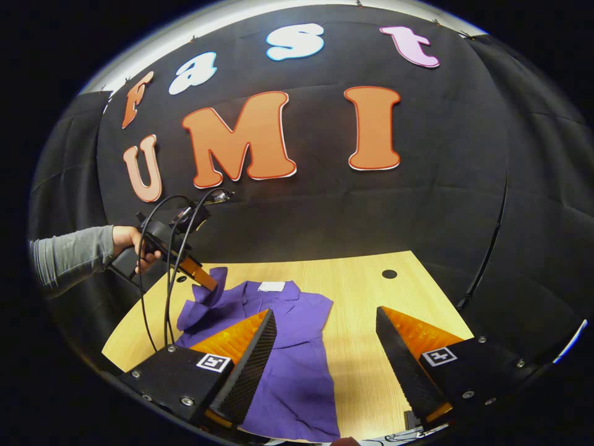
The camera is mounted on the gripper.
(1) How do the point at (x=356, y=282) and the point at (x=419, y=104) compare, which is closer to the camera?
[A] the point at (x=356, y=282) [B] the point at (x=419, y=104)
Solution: [B]
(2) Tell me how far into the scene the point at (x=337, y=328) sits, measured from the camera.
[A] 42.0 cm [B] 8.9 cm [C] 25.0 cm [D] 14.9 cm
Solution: [A]
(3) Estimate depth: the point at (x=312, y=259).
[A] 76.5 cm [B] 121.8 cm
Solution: [A]
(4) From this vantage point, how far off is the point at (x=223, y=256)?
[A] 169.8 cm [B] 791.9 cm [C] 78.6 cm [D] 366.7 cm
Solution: [C]
